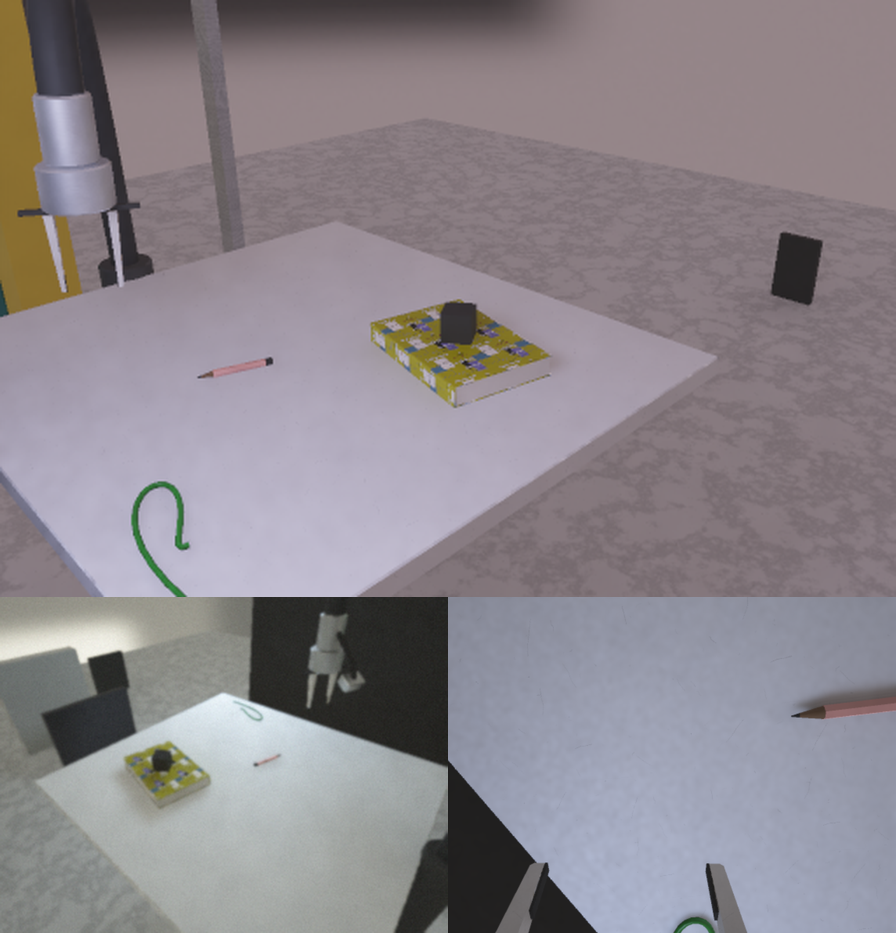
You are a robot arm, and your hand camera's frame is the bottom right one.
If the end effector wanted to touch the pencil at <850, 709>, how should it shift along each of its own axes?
right: 14.4 centimetres, up: 1.0 centimetres, forward: 13.4 centimetres
